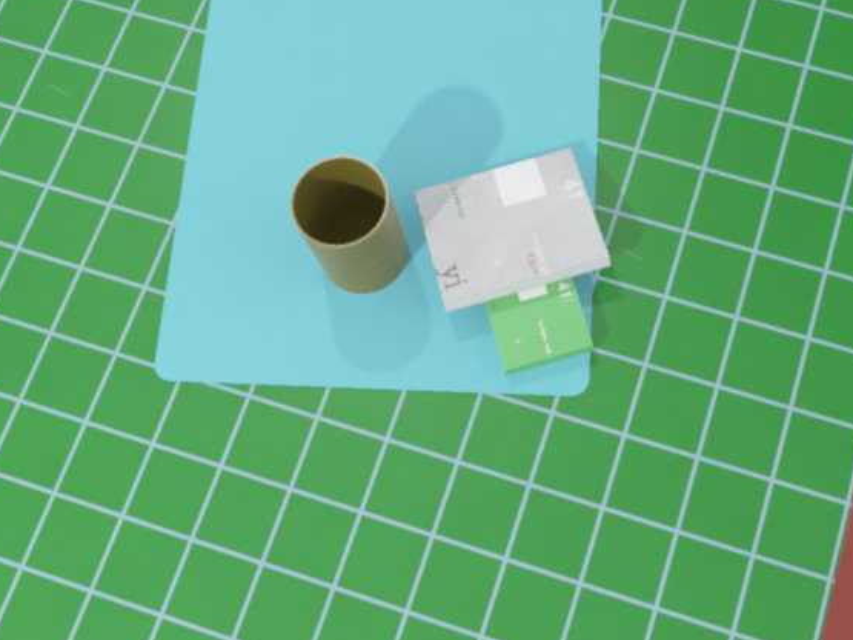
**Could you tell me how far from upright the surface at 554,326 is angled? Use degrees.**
90

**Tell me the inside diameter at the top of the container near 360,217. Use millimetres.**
50

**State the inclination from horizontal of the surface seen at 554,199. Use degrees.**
12

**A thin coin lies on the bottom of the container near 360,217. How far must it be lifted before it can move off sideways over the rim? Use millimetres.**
79

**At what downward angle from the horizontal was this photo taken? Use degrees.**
72

